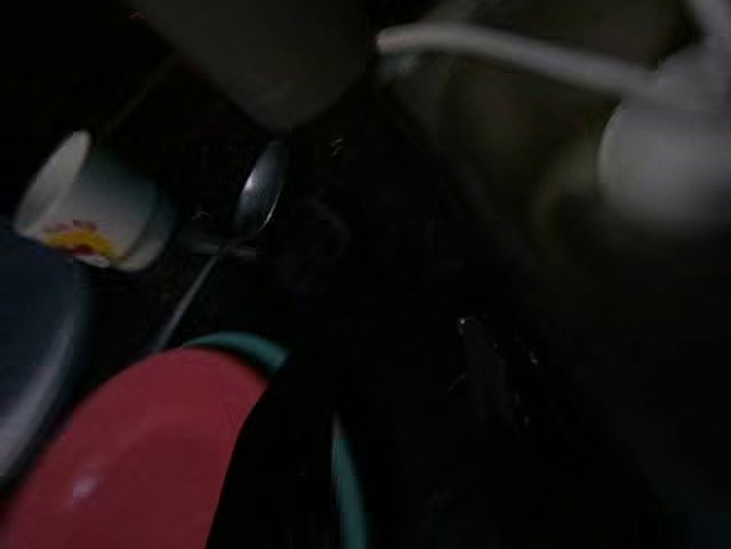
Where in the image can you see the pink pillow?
no pink pillow in this image
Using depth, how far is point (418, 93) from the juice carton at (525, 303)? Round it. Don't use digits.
no juice carton in view
Range to the spoon? Round it. Don't use digits.
twenty-nine centimetres
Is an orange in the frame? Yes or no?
no
Identify the one closer to the camera: point (407, 533) or point (72, 165).
point (407, 533)
